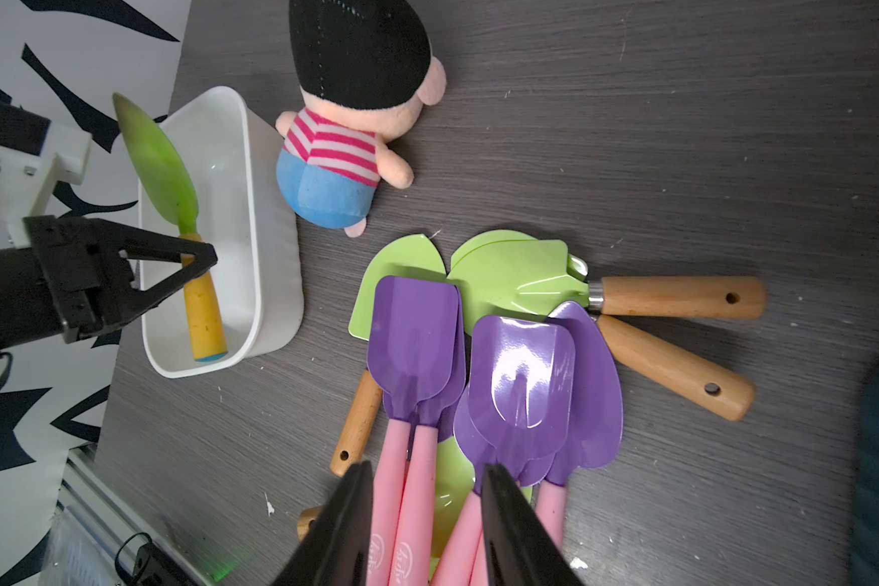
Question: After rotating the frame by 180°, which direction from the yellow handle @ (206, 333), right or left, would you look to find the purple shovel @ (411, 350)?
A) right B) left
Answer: B) left

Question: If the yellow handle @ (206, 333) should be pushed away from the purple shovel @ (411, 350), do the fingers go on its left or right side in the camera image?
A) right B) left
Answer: A) right

